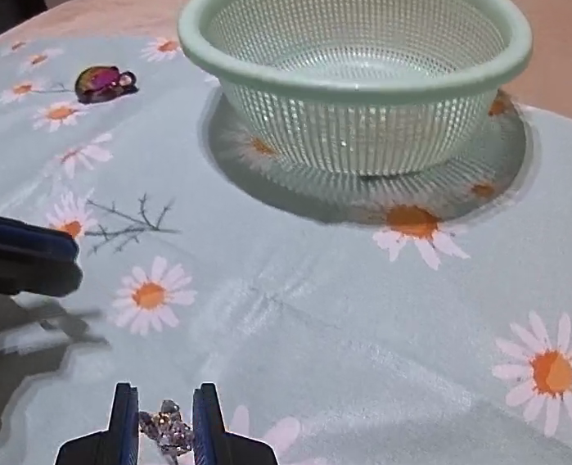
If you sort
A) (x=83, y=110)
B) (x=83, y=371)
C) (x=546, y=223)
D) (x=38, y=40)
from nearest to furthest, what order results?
1. (x=83, y=371)
2. (x=546, y=223)
3. (x=83, y=110)
4. (x=38, y=40)

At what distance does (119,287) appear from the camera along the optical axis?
8.93 inches

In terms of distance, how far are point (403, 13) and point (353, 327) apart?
0.838 ft

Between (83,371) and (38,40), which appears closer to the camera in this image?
(83,371)

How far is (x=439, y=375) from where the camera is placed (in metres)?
0.181

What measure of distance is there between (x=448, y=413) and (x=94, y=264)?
179mm

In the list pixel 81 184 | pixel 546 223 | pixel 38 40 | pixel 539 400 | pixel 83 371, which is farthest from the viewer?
pixel 38 40

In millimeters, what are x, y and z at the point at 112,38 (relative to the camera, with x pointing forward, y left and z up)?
(521, 186, 226)

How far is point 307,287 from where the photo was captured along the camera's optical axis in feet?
0.718

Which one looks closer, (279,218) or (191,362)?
(191,362)

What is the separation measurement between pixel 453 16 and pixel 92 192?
27.2cm

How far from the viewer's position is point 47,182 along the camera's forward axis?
29.2cm

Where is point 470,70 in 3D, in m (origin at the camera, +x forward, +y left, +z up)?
(0.208, -0.086, 0.072)

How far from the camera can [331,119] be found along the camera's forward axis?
0.228m

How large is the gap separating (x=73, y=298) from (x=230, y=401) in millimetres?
97

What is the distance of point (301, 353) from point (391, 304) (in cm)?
4.4

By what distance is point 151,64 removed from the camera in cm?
43.5

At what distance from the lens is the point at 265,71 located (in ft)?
0.710

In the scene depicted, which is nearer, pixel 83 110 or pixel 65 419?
pixel 65 419

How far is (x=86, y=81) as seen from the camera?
1.305ft

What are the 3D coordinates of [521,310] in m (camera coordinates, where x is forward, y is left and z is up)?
(0.197, -0.102, -0.030)

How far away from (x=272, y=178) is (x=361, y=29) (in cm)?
17.0

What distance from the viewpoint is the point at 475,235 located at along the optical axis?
0.234 metres
